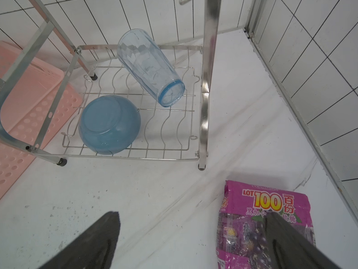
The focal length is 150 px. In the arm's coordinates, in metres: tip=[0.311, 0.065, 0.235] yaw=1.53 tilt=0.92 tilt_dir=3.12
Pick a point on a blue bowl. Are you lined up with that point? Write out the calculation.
Blue bowl: at (109, 124)
Where the gripper would land if it went straight down: (198, 215)
Gap right in the image ≈ -0.152 m
Gap up in the image ≈ 0.132 m
Image right, in the arm's axes = (cos(yaw), sin(yaw)) = (cos(1.53), sin(1.53)) = (0.041, 0.999)
Image up, in the arm's axes = (-sin(yaw), cos(yaw)) = (-0.999, 0.041)
Move = gap right * image right + gap up * image up = -0.152 * (0.041, 0.999) + 0.132 * (-0.999, 0.041) = (-0.138, -0.146) m
New position = tip + move = (0.311, 0.065) + (-0.138, -0.146) = (0.173, -0.081) m
Distance to move = sqrt((-0.138)^2 + (-0.146)^2) = 0.201 m
Lined up (within 0.02 m)? 0.201 >= 0.02, so no
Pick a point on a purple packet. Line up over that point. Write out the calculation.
Purple packet: at (263, 201)
Where the gripper would land if it went straight down: (198, 215)
Gap right in the image ≈ 0.104 m
Gap up in the image ≈ 0.019 m
Image right, in the arm's axes = (cos(yaw), sin(yaw)) = (cos(1.53), sin(1.53)) = (0.041, 0.999)
Image up, in the arm's axes = (-sin(yaw), cos(yaw)) = (-0.999, 0.041)
Move = gap right * image right + gap up * image up = 0.104 * (0.041, 0.999) + 0.019 * (-0.999, 0.041) = (-0.015, 0.105) m
New position = tip + move = (0.311, 0.065) + (-0.015, 0.105) = (0.296, 0.170) m
Distance to move = sqrt((-0.015)^2 + 0.105^2) = 0.106 m
Lined up already (within 0.02 m)? 0.106 >= 0.02, so no
